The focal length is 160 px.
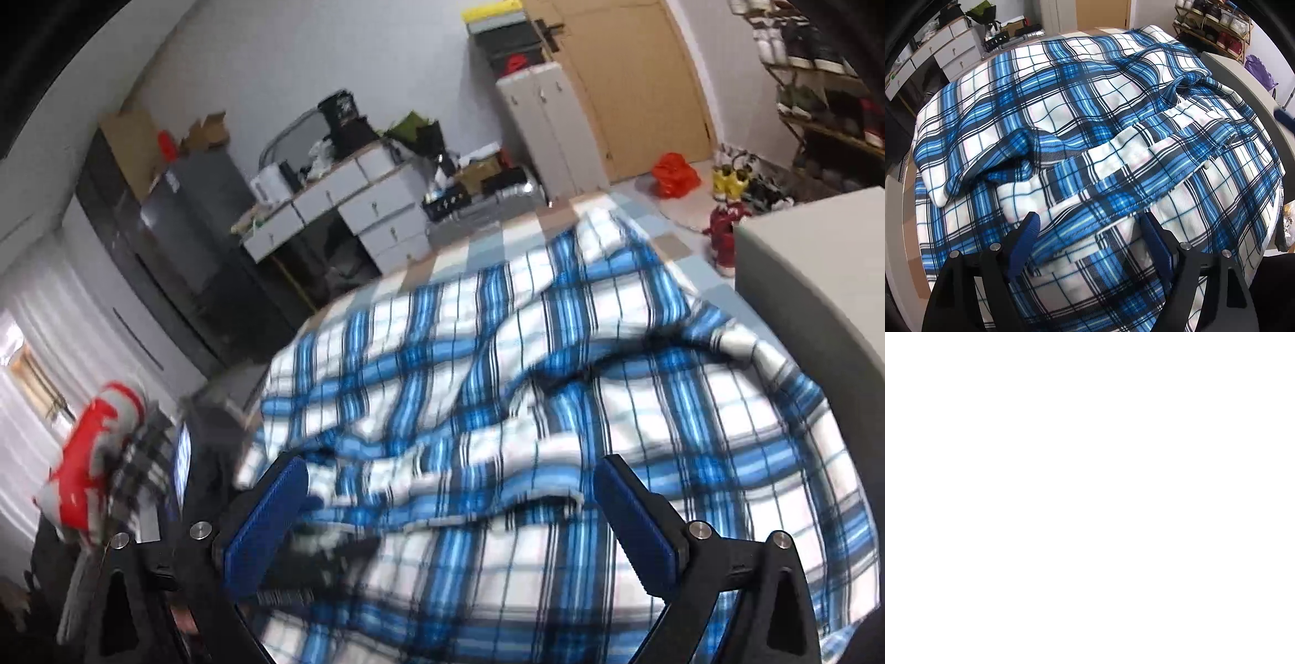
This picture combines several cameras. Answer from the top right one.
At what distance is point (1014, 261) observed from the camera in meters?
0.068

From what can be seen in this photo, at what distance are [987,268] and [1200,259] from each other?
10.5 cm

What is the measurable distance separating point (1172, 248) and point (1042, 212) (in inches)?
3.95

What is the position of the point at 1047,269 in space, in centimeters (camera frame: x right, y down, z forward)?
(-3.3, 7.5, 10.5)

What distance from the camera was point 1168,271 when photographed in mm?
61

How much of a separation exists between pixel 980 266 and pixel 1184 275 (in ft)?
0.308

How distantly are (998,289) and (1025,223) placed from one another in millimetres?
54

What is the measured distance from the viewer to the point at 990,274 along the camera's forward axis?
0.050 metres

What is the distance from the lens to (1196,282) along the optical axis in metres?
0.043

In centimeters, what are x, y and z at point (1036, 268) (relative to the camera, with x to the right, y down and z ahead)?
(-4.2, 7.5, 10.5)

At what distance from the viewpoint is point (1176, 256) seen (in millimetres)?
64

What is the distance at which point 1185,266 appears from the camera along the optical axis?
0.178 ft

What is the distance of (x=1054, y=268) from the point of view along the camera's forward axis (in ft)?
0.347

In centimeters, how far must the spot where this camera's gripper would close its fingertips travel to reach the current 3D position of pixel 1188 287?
9.8

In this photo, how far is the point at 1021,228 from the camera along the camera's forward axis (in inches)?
3.49

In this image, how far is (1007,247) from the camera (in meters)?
0.071

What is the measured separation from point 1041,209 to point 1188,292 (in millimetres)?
118

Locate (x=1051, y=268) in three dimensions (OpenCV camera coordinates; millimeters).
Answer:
(-30, 74, 106)

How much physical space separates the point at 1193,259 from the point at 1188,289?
0.83 inches
